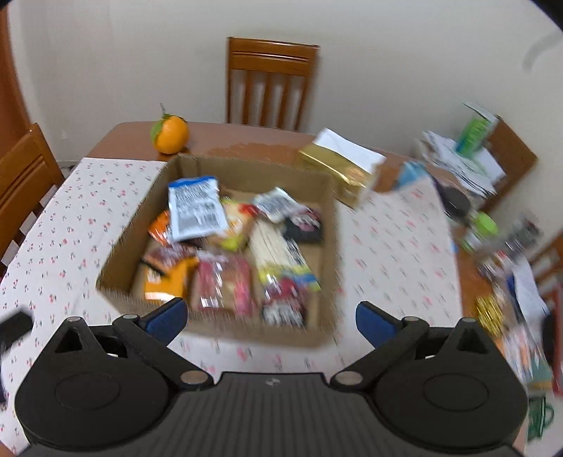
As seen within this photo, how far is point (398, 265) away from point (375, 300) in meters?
0.083

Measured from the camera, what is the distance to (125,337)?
2.78 inches

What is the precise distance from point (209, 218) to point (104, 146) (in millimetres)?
425

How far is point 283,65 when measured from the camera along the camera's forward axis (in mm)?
931

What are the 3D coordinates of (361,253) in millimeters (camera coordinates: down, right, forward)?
(19, 136, 391)

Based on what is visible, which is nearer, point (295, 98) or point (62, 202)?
point (62, 202)

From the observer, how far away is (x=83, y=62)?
2.979 ft

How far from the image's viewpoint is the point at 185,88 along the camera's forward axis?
3.598 ft

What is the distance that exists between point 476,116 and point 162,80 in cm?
147.7

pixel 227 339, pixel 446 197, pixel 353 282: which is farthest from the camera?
pixel 446 197

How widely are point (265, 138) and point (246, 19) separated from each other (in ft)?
2.477

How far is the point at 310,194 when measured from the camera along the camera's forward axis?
42.2 centimetres

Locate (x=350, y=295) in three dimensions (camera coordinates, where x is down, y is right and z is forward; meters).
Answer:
(0.075, 0.106, 0.344)

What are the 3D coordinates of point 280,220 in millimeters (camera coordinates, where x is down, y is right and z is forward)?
(-31, 10, 380)

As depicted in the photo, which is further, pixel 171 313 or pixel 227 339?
pixel 227 339

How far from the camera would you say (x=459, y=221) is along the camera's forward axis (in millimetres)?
391

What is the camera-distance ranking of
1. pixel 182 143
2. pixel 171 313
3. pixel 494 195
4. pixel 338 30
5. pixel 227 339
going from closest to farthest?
pixel 171 313 < pixel 227 339 < pixel 182 143 < pixel 338 30 < pixel 494 195

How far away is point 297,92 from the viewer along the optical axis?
1.039 metres

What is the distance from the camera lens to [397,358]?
0.211 ft

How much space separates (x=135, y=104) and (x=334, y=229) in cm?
140.7

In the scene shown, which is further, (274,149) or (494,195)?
(494,195)

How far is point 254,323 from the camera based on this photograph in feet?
0.748

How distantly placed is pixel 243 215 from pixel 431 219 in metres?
0.328
